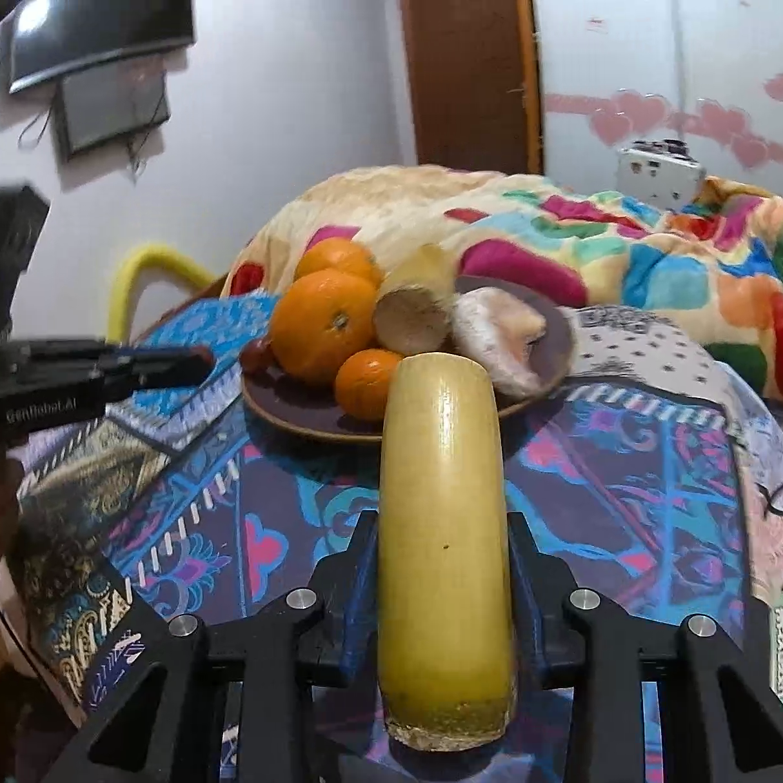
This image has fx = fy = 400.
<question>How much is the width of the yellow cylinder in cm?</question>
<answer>3.3</answer>
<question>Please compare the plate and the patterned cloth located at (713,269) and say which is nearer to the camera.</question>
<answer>plate</answer>
